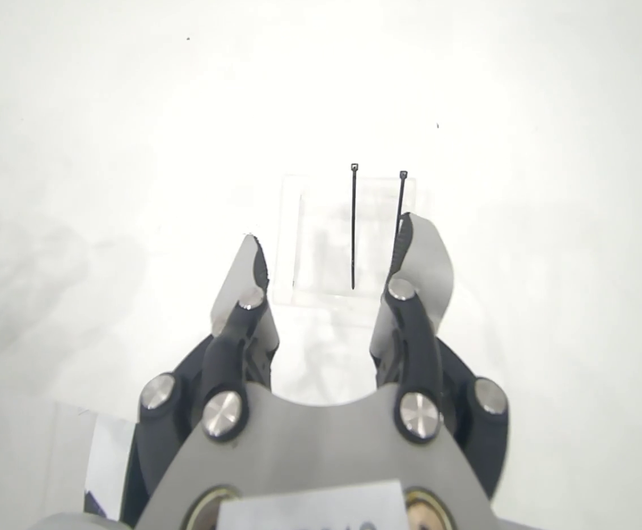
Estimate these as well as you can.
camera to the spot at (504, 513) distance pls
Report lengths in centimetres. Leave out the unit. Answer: 20.2
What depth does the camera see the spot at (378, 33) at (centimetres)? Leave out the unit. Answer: 19.4
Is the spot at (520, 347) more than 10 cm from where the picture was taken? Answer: Yes
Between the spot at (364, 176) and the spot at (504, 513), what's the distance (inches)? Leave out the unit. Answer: 10.8
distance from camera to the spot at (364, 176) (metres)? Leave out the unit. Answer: 0.206
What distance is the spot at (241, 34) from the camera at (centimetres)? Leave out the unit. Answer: 21.6
